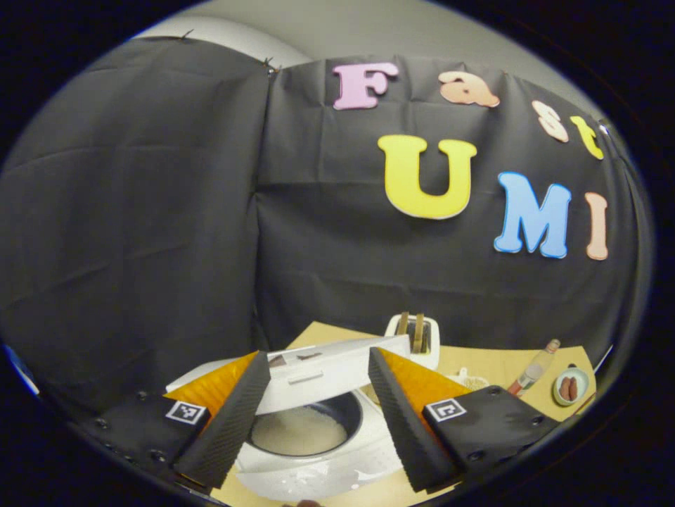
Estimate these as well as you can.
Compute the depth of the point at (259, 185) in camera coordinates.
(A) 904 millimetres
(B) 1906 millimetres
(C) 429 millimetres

(A)

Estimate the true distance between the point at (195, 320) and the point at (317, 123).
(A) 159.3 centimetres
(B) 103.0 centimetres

(B)

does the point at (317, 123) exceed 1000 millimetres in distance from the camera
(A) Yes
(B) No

(B)

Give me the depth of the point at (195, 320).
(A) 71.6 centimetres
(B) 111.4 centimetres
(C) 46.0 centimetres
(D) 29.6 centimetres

(A)

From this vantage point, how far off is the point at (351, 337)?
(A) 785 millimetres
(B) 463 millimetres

(A)

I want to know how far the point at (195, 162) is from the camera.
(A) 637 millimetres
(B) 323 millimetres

(A)

